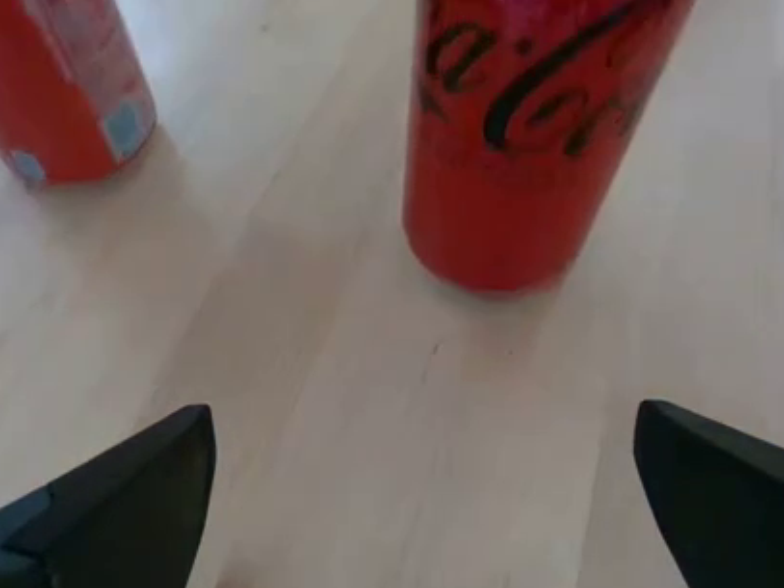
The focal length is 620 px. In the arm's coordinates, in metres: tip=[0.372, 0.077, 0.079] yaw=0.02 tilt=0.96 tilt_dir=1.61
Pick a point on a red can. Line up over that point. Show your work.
Red can: pixel (540, 62)
Where the gripper would land: (407, 556)
Gap right in the image: about 0.030 m
Gap up in the image: about 0.079 m
Image right, in the arm's axes = (cos(yaw), sin(yaw)) = (cos(0.02), sin(0.02)) = (1.000, 0.020)
Image up, in the arm's axes = (-sin(yaw), cos(yaw)) = (-0.020, 1.000)
Move = gap right * image right + gap up * image up = 0.030 * (1.000, 0.020) + 0.079 * (-0.020, 1.000) = (0.028, 0.080) m
Target = tip + move = (0.372, 0.077) + (0.028, 0.080) = (0.400, 0.157) m
Length of the move = sqrt(0.028^2 + 0.080^2) = 0.085 m
Lined up already (within 0.02 m)? 0.085 >= 0.02, so no
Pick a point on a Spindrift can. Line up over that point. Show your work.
Spindrift can: pixel (29, 43)
Where the gripper would land: (407, 556)
Gap right in the image: about -0.114 m
Gap up in the image: about 0.137 m
Image right, in the arm's axes = (cos(yaw), sin(yaw)) = (cos(0.02), sin(0.02)) = (1.000, 0.020)
Image up, in the arm's axes = (-sin(yaw), cos(yaw)) = (-0.020, 1.000)
Move = gap right * image right + gap up * image up = -0.114 * (1.000, 0.020) + 0.137 * (-0.020, 1.000) = (-0.117, 0.135) m
Target = tip + move = (0.372, 0.077) + (-0.117, 0.135) = (0.255, 0.212) m
Length of the move = sqrt((-0.117)^2 + 0.135^2) = 0.179 m
Lined up already (within 0.02 m)? 0.179 >= 0.02, so no
